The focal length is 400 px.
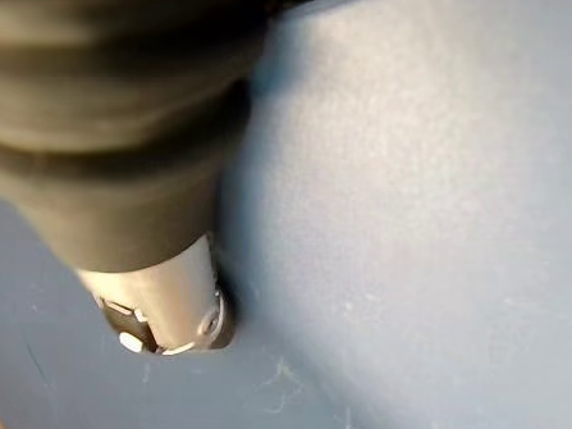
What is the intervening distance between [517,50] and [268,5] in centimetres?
3.5

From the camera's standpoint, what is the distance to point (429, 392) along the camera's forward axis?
8.4 cm

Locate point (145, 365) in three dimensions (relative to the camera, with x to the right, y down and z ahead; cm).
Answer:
(-4.7, 5.0, 13.1)

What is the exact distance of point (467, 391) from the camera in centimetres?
7.9

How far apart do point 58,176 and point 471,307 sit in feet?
0.238

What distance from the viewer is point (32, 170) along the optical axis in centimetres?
6.4

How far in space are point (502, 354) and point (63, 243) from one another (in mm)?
83

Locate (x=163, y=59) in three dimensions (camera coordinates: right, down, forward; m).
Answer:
(-0.017, -0.021, 0.056)

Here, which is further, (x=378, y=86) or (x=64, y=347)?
(x=64, y=347)

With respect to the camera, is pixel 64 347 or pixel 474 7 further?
pixel 64 347

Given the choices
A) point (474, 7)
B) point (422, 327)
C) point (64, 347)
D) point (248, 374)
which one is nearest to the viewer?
point (474, 7)

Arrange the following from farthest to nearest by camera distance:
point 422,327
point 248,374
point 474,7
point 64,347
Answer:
point 64,347, point 248,374, point 422,327, point 474,7

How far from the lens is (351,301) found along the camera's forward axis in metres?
0.083

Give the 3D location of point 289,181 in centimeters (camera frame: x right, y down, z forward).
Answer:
(0.1, -0.6, 7.6)

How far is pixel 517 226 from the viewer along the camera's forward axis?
6.1 centimetres

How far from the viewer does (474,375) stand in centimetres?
7.7

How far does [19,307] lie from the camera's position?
0.153 meters

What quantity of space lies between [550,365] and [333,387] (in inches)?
1.85

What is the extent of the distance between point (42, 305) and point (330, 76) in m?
0.136

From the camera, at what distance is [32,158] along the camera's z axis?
0.209 ft

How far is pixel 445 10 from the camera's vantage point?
5.4 centimetres

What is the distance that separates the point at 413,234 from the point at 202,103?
4.1 cm

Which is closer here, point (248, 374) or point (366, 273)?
point (366, 273)
